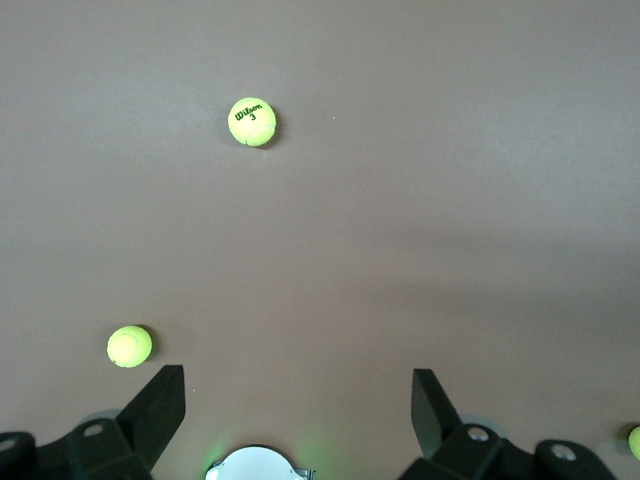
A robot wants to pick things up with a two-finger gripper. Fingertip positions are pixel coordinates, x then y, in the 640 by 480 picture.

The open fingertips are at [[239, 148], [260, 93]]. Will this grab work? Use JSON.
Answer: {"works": true}

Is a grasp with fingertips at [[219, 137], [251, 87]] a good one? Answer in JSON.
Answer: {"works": false, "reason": "slips"}

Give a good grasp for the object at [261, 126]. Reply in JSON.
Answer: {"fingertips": [[240, 148], [267, 96]]}

